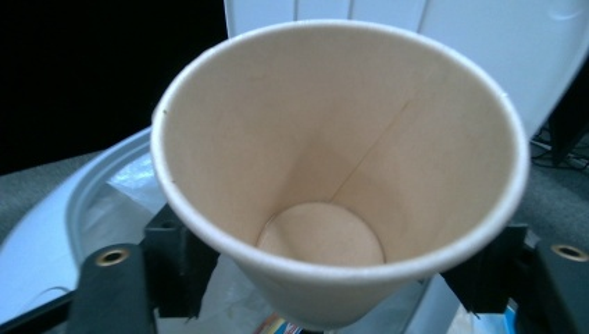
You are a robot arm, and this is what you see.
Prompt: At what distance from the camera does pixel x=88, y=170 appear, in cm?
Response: 16.5

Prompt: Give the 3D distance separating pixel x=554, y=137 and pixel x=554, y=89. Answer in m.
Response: 1.672

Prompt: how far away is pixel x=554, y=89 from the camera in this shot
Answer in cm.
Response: 8.9

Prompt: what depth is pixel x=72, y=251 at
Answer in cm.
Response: 13.1

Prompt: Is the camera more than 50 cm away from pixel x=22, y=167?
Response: yes

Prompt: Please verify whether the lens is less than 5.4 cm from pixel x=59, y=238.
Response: no

